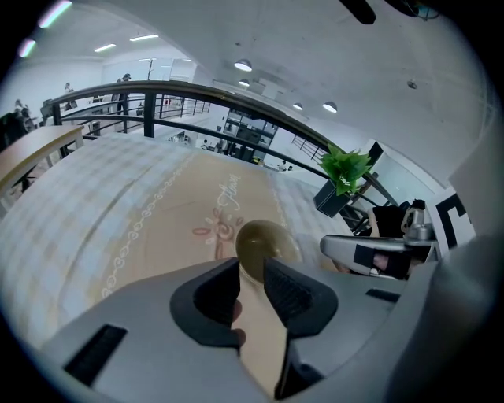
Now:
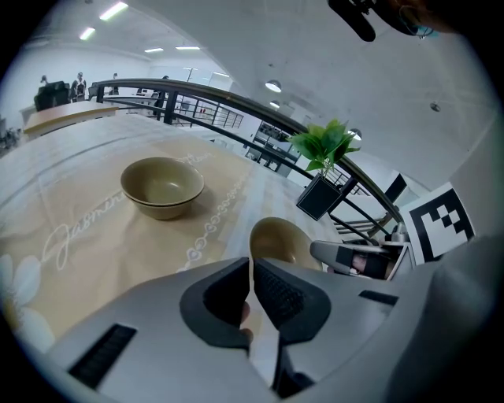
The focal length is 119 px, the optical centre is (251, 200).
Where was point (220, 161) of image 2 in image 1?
[250, 183]
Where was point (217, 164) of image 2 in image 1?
[251, 188]
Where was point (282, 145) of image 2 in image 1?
[256, 123]
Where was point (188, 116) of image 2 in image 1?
[175, 122]
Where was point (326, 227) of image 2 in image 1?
[337, 220]
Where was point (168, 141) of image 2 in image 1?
[185, 170]
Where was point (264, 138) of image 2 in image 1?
[237, 119]
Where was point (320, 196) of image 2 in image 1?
[336, 200]
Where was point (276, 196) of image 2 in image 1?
[304, 206]
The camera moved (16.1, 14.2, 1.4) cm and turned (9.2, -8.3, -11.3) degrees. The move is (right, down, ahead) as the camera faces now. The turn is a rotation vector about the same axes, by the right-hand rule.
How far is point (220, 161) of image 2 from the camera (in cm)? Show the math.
Same point in image 1: (250, 183)
Lens distortion: small
Without the rotation = (250, 183) rotated by (-9.2, 8.3, 11.3) degrees = (269, 204)
Disparity in x = 269 - 220 = 49 px
Pixels from centre = 269 - 251 = 18 px
Depth = (focal length * move right - pixels from centre * move ahead) / disparity = (119 * 16.1 - 18 * 1.4) / 49 = (1915.9 - 25.2) / 49 = 1890.7 / 49 = 38.6 cm
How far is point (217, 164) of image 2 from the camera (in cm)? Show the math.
Same point in image 1: (251, 188)
Lens distortion: small
Without the rotation = (251, 188) rotated by (-9.2, 8.3, 11.3) degrees = (269, 209)
Disparity in x = 269 - 217 = 52 px
Pixels from centre = 269 - 251 = 18 px
Depth = (focal length * move right - pixels from centre * move ahead) / disparity = (119 * 16.1 - 18 * 1.4) / 52 = (1915.9 - 25.2) / 52 = 1890.7 / 52 = 36.4 cm
